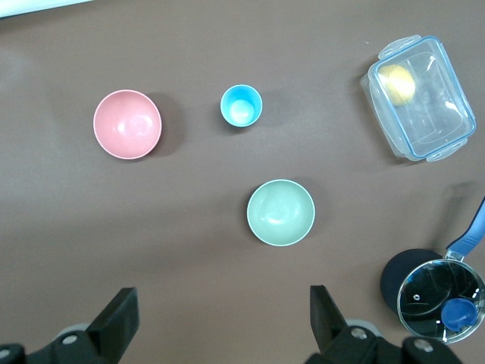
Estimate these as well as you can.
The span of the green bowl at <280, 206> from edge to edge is 0.140 m.
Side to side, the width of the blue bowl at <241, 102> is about 0.081 m.
